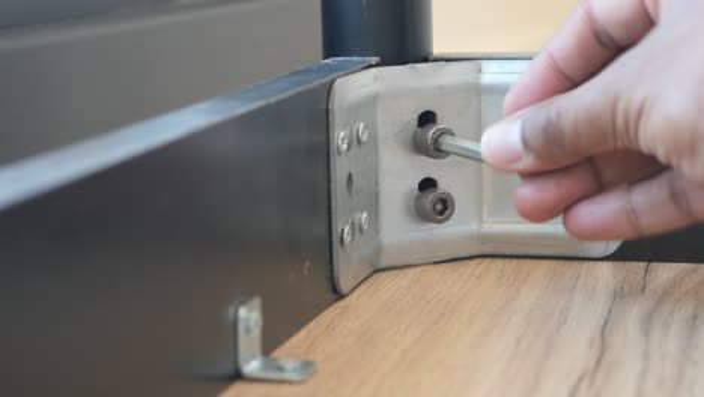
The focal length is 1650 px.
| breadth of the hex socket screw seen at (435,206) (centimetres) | 1.2 |
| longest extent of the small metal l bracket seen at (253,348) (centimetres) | 2.8 |
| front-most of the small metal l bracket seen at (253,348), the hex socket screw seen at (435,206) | small metal l bracket |
